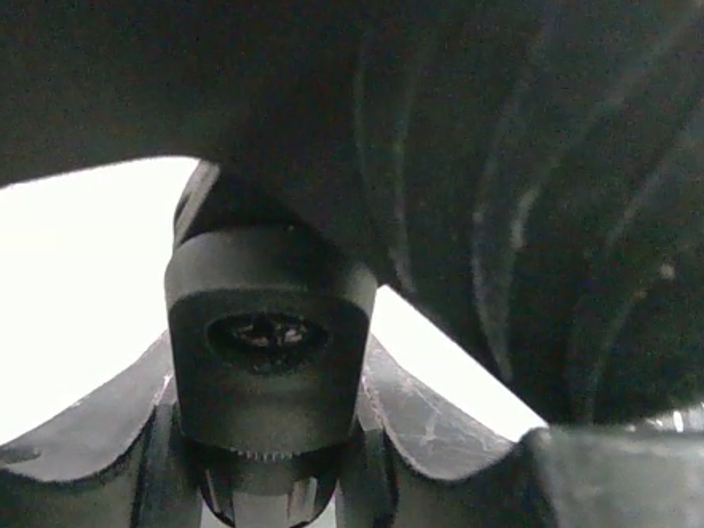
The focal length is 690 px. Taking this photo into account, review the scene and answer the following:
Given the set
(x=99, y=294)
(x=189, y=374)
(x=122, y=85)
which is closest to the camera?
(x=122, y=85)

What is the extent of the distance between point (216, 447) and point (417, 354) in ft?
0.679

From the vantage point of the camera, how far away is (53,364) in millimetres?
262

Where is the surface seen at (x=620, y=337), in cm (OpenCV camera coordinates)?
(2.4, 0.7, 6.6)

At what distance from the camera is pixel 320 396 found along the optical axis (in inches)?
3.41

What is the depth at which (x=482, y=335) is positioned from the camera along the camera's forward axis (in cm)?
7.3

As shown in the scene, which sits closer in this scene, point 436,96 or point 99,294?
point 436,96

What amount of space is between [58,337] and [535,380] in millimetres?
238

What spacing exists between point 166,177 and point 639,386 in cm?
27.4

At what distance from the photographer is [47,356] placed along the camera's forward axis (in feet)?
0.863

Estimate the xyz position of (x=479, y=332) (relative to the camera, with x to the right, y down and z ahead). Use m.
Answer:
(0.013, 0.007, 0.073)

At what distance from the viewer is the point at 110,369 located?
0.263m

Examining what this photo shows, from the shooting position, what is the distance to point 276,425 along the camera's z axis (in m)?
0.089

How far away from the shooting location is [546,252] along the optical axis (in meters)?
0.064

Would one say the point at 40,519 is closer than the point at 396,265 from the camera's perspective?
Yes

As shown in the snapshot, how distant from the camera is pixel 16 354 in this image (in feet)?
0.861

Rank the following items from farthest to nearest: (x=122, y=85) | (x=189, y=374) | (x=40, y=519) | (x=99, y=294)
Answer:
(x=99, y=294)
(x=189, y=374)
(x=122, y=85)
(x=40, y=519)

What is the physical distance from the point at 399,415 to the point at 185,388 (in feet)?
0.095

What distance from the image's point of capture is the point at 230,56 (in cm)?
5.6

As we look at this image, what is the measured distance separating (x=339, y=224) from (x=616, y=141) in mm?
27

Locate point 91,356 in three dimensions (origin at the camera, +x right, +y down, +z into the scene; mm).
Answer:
(-103, 37, 265)

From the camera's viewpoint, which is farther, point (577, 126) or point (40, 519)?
point (577, 126)
